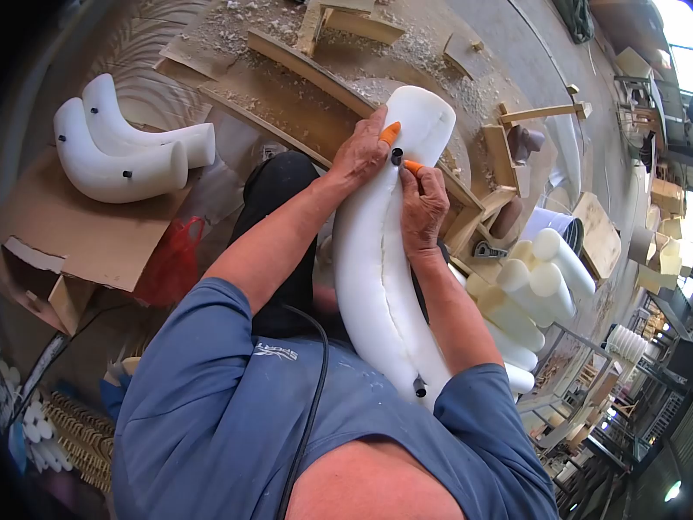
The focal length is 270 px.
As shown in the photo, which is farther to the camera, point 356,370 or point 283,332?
point 283,332

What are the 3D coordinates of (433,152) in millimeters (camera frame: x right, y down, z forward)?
(140, -182, 401)

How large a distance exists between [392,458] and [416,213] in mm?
306

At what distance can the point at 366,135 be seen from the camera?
0.360 m

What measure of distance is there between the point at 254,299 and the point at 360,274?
6.14 inches

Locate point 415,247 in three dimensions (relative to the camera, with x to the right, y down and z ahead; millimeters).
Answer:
(101, -18, 382)

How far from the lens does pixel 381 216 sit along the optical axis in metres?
0.381

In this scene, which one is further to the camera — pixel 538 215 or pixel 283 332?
pixel 538 215

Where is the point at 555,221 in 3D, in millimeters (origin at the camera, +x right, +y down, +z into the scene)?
(959, -193, 940)

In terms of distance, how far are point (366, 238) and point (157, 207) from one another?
64.0 centimetres

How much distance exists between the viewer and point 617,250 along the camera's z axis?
4.426 feet

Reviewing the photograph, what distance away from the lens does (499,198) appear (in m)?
0.623

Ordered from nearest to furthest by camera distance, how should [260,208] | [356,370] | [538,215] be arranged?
[356,370] < [260,208] < [538,215]

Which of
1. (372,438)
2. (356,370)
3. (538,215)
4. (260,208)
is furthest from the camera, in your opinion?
(538,215)

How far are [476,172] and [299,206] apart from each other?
0.541 metres

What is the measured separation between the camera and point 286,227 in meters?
0.323

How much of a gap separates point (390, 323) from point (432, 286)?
0.083m

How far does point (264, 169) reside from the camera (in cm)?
38.6

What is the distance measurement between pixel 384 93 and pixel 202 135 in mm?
502

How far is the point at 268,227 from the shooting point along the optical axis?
1.061 feet

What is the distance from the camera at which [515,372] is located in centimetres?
102.9

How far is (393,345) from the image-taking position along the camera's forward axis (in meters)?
0.380
